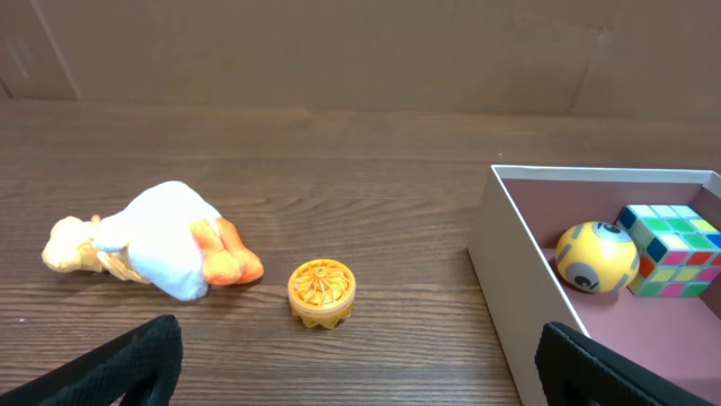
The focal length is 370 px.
The yellow ball at [597, 252] lies ahead of the gripper tips, along the gripper axis, by 16.3 cm.
Distance from the fingertips to the multicoloured cube: 31.0 cm.
With respect to the fingers, the yellow ball at [597, 252] is located on the right.
